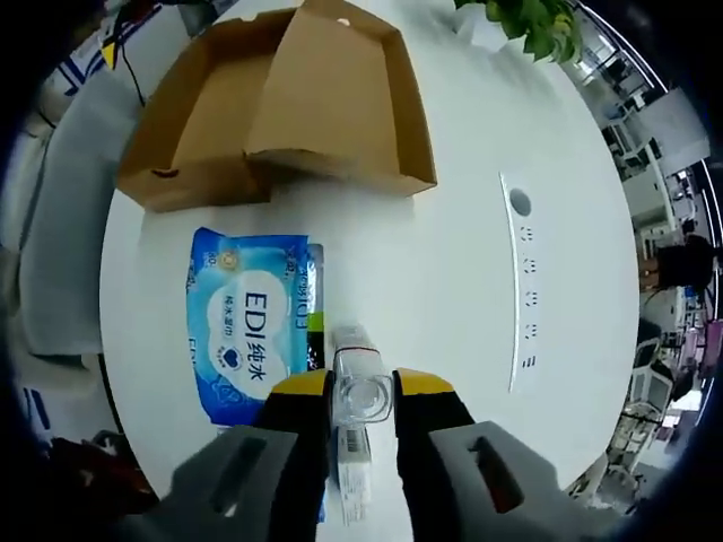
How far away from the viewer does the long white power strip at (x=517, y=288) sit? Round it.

Approximately 25 centimeters.

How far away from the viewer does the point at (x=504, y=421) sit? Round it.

Approximately 22 centimeters.

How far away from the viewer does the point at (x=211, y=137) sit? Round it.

Approximately 22 centimeters.

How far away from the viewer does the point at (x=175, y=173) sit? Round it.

Approximately 14 centimeters.

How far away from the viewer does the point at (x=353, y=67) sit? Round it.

Approximately 22 centimeters.

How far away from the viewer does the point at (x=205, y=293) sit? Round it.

Approximately 17 centimeters.

